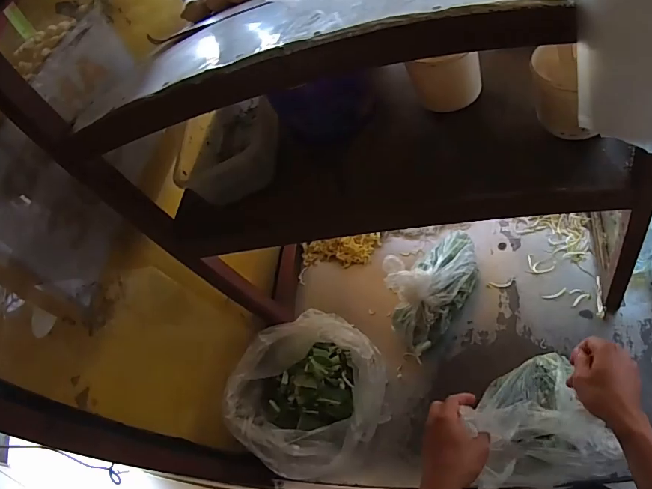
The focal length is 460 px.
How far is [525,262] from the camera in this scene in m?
0.66

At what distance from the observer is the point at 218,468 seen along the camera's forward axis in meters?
0.65

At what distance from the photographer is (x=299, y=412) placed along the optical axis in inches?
24.85

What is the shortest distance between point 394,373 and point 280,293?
24.8 cm

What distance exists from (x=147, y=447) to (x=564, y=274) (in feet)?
2.31

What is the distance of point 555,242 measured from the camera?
0.66 meters

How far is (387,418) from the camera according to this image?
2.096ft

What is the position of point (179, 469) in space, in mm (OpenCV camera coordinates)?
(-258, 337, 655)

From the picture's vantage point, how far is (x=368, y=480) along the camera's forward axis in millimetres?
621

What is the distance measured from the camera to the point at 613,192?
36.0cm

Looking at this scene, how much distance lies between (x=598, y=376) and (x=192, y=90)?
0.45 m

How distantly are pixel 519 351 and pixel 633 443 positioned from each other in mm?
263

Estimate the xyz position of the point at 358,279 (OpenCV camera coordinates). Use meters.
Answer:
(0.056, 0.060, 0.785)

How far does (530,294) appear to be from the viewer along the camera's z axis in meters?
0.63

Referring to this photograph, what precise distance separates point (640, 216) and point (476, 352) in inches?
12.73

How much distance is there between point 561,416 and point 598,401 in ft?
0.16

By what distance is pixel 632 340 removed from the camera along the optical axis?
0.53 metres

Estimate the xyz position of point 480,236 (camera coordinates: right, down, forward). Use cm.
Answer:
(24.6, -1.4, 71.3)
